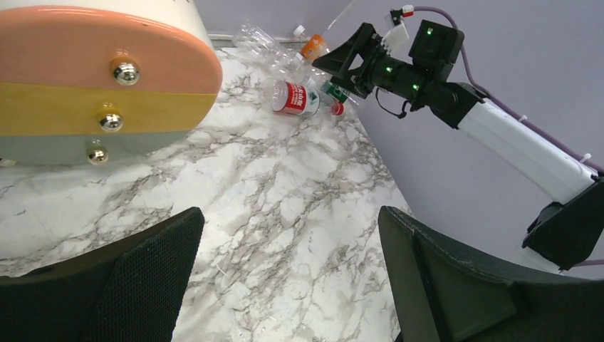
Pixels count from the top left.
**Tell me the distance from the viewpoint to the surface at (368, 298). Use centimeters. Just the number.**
62.1

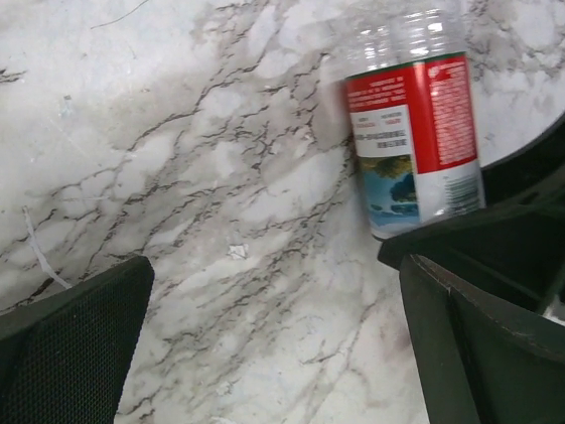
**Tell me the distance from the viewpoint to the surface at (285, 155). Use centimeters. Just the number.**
23.0

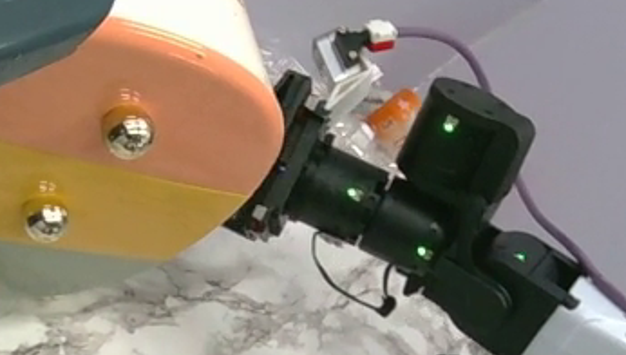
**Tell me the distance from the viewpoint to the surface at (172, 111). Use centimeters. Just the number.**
34.6

